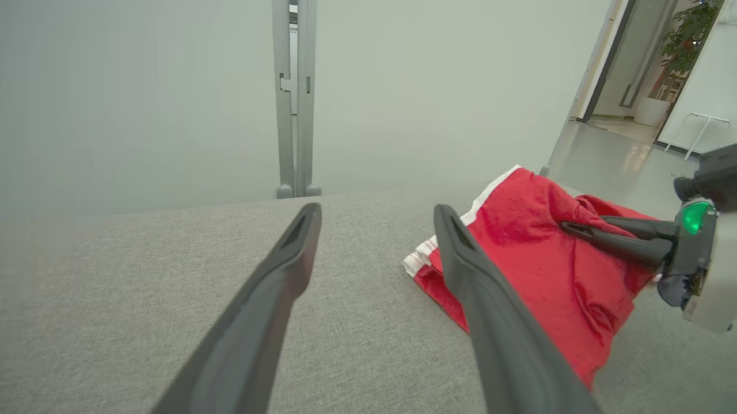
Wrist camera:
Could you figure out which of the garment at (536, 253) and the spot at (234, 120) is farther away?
The spot at (234, 120) is further away.
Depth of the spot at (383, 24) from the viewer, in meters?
I'd estimate 0.62 m.
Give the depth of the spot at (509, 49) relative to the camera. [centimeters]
The depth is 78 cm.
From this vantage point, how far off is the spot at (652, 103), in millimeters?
Around 3425 mm.
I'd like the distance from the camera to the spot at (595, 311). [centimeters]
The camera is 22 cm from the spot at (595, 311).
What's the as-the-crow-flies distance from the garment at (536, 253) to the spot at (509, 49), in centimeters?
Looks like 74 cm.
